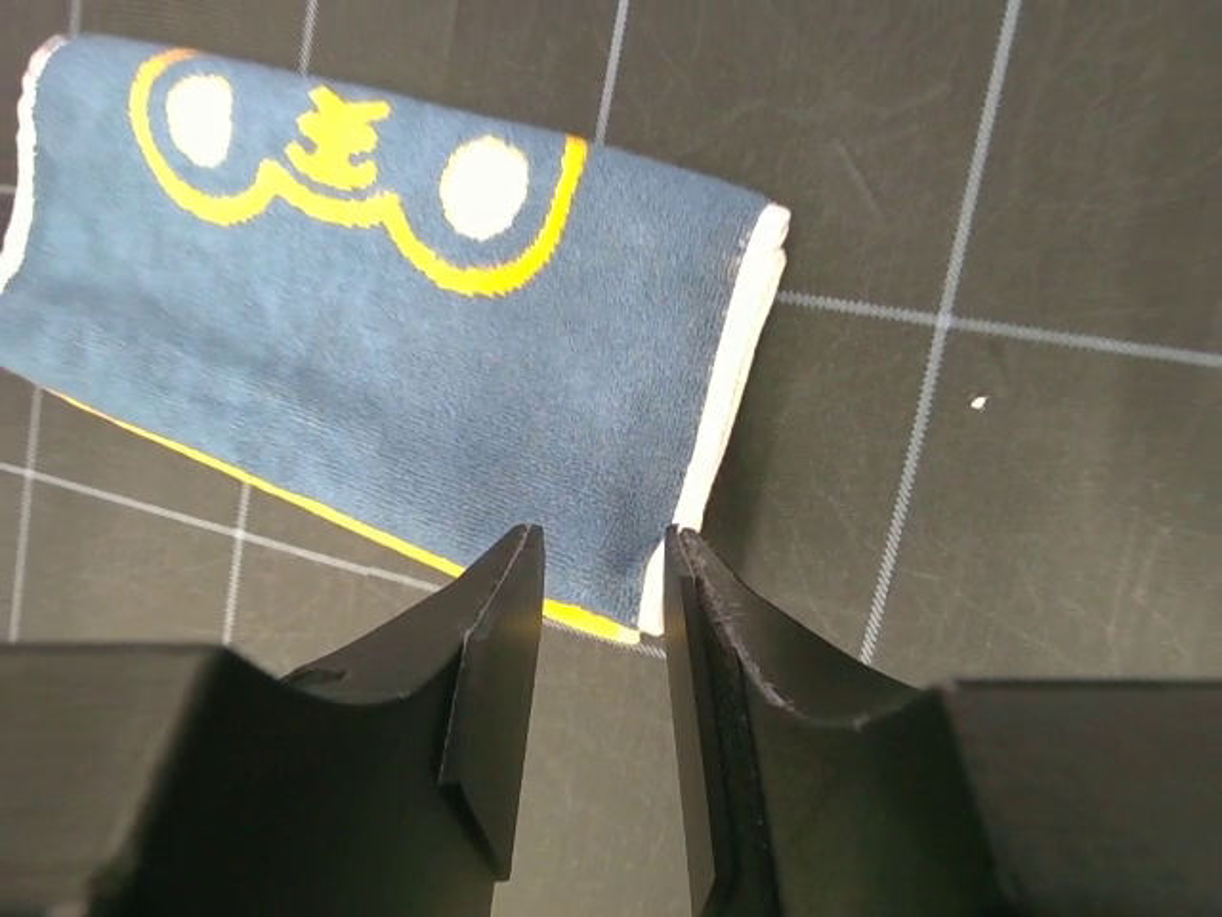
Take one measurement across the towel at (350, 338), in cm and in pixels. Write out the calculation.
Real size ≈ 12.6 cm
Edge pixels: (298, 502), (426, 104)
Size in pixels = sqrt((426 - 298)^2 + (502 - 104)^2) = 418 px
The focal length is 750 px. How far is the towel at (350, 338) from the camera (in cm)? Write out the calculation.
Depth = focal length * real size / size in pixels = 750 * 12.6 / 418 = 22.6 cm
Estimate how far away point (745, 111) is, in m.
0.208
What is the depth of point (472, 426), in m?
0.213
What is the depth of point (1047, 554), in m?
0.193
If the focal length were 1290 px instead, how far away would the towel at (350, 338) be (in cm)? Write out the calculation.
Depth = focal length * real size / size in pixels = 1290 * 12.6 / 418 = 38.9 cm
